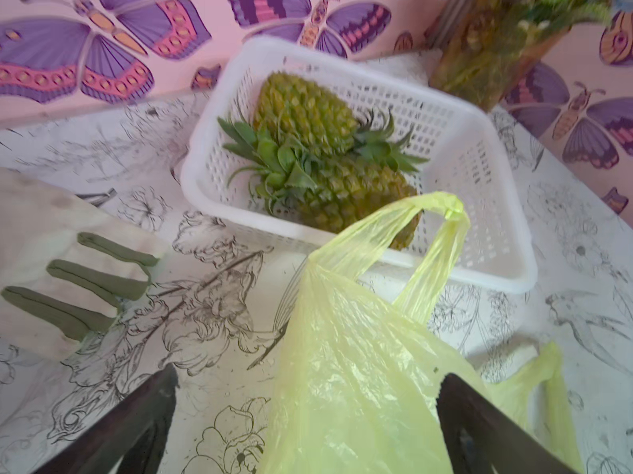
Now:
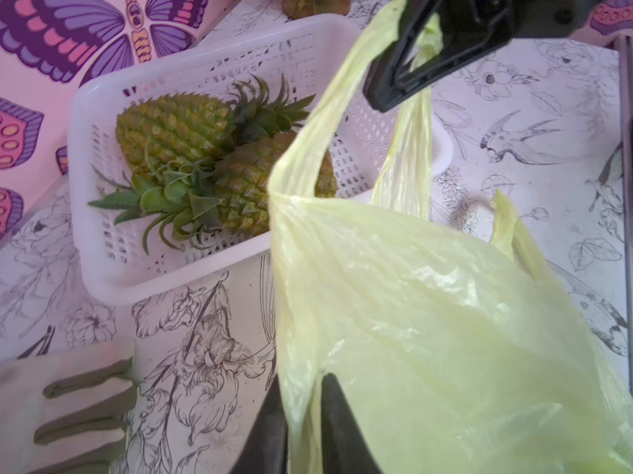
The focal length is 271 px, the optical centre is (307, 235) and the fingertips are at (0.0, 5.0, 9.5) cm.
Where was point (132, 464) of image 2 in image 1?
[104, 345]
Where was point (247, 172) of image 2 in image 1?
[350, 180]
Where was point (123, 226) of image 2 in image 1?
[225, 153]
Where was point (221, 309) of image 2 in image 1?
[249, 274]
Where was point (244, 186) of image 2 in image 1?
[340, 188]
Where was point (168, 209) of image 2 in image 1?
[269, 165]
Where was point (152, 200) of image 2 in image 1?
[265, 149]
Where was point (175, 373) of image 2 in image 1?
[183, 298]
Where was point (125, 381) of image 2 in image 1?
[143, 273]
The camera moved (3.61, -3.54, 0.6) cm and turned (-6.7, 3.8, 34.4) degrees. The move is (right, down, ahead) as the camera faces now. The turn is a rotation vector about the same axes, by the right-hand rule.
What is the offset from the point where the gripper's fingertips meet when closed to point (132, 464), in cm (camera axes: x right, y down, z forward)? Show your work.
In image 1: (104, 345)
Lens distortion: small, but non-square pixels can throw off triangulation
Depth by eye ≈ 24.9 cm
Right of the camera ≈ -16.1 cm
Down from the camera ≈ 19.8 cm
Offset = (right, down, depth) - fingertips = (-16.1, 19.8, 24.9) - (0.0, 5.0, 9.5) = (-16.1, 14.8, 15.4) cm
Between the fingers? no
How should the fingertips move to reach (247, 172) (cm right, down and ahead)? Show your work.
In image 1: (350, 180)
Lens distortion: small
With the camera's turn undone = (350, 180) rotated by (6.7, -3.8, -34.4) degrees = (285, 138)
Disparity in x = 285 - 247 = 38 px
Pixels from centre = 285 - 307 = -22 px
Depth = (focal length × move right - pixels from centre × move ahead) / disparity = (271 × 3.61 - (-22) × 0.6) / 38 = (978.31 - (-13.2)) / 38 = 991.51 / 38 = 26.1 cm
Right of the camera ≈ -5.7 cm
Down from the camera ≈ -5.7 cm
Offset = (right, down, depth) - fingertips = (-5.7, -5.7, 26.1) - (0.0, 5.0, 9.5) = (-5.7, -10.7, 16.6) cm
Between the fingers? no
